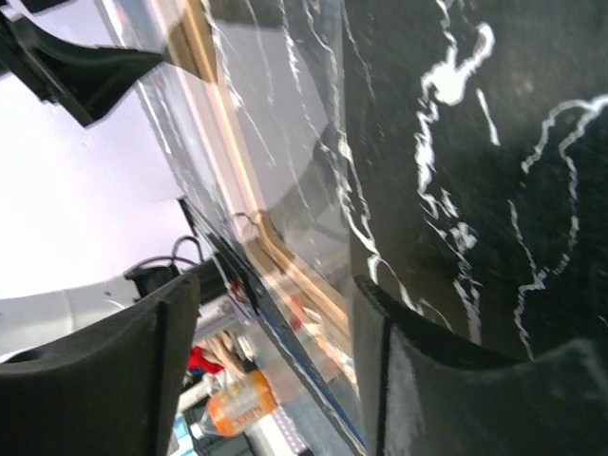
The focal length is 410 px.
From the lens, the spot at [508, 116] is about 8.0 cm away.
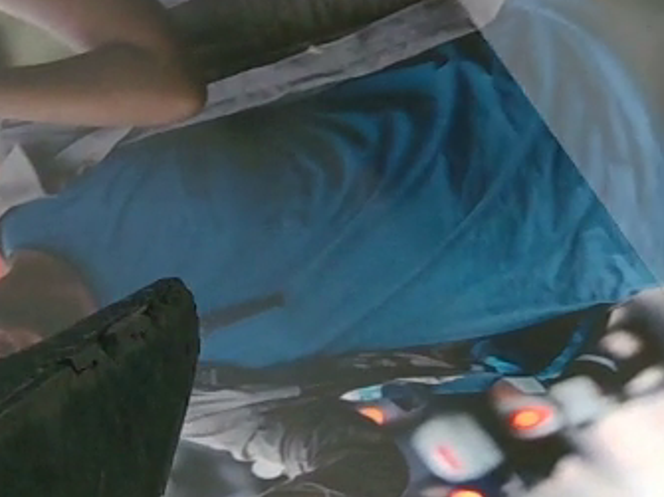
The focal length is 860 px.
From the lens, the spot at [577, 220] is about 18.3 cm away.
